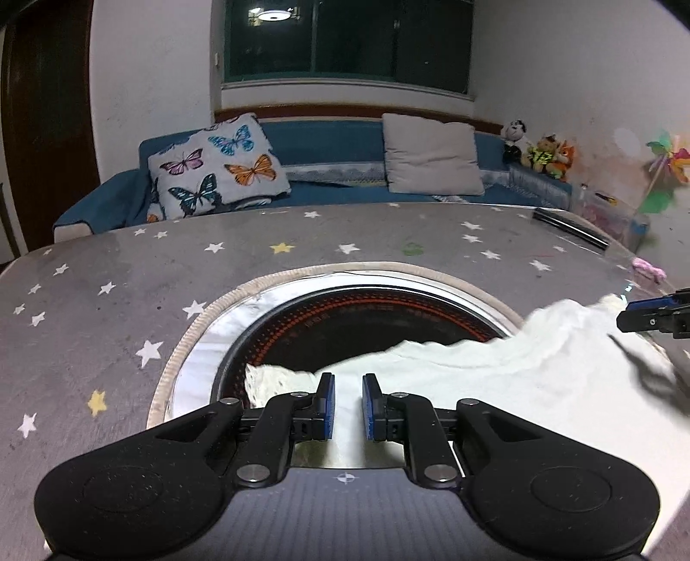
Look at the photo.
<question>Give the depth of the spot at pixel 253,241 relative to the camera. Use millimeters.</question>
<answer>368 mm</answer>
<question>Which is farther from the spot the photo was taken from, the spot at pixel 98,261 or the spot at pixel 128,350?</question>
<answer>the spot at pixel 98,261</answer>
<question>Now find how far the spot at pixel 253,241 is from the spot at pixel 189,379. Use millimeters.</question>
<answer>212 mm</answer>
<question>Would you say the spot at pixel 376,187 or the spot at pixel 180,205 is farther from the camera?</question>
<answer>the spot at pixel 376,187</answer>
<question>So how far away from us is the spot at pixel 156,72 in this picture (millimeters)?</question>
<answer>1194 mm</answer>
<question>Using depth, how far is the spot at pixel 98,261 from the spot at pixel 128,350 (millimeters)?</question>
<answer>211 mm</answer>
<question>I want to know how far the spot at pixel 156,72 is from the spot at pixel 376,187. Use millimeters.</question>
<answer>1472 mm</answer>
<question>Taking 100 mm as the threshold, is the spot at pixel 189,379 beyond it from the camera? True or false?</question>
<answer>true</answer>
